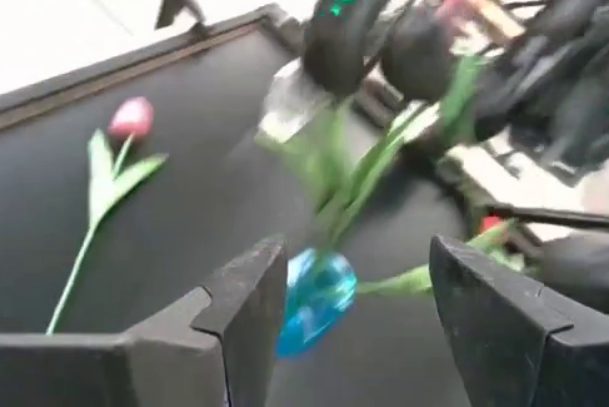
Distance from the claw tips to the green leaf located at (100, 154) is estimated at 408 mm.
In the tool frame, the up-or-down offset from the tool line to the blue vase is 135 mm down.
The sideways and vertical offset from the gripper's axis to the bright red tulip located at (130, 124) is 231 mm to the left and 36 mm down.
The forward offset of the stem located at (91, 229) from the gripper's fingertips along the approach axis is 246 mm.
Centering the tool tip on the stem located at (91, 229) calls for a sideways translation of 233 mm to the left.
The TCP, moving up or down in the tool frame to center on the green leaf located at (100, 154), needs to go 61 mm down.
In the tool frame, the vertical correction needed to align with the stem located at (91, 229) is 115 mm down.
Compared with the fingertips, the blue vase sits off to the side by 14 mm to the left.
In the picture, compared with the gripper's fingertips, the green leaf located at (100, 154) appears higher.
